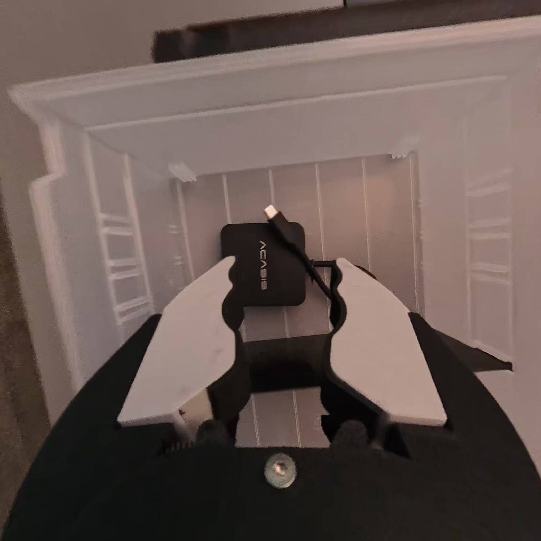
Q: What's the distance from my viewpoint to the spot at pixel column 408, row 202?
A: ~20.0 cm.
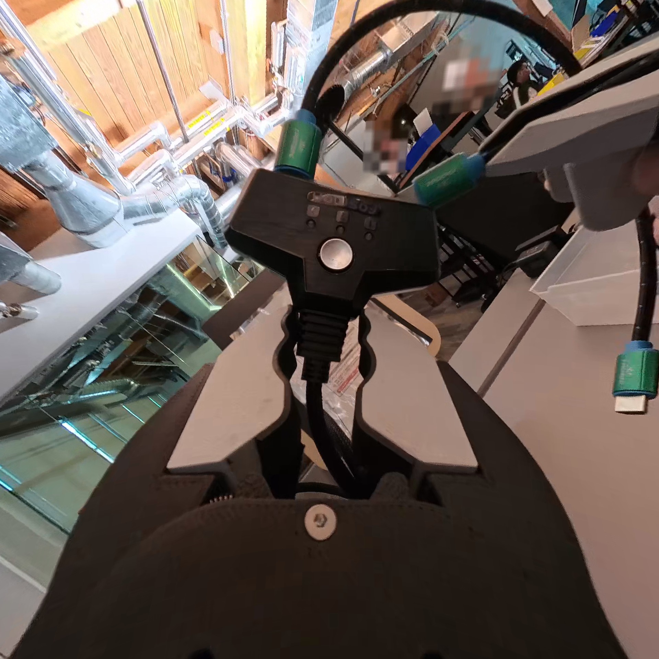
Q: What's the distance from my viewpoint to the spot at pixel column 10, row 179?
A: ~215.5 cm.
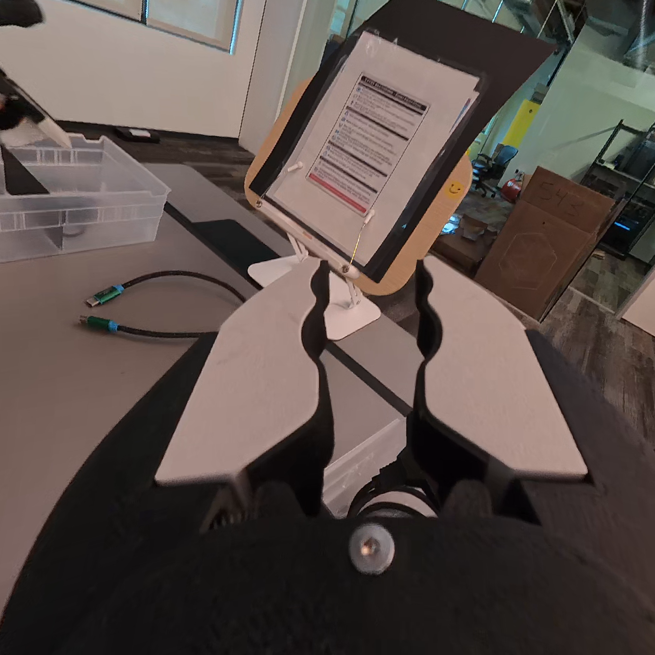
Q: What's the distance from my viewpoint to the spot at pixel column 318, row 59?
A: ~322.5 cm.
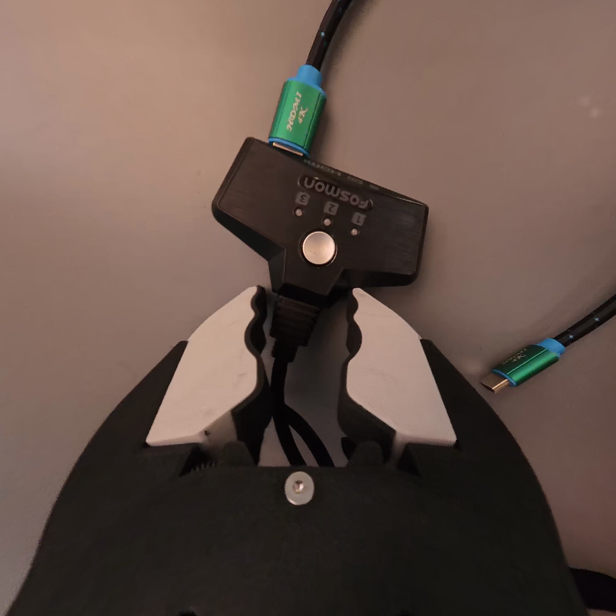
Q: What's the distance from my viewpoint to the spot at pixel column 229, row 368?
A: ~8.0 cm.
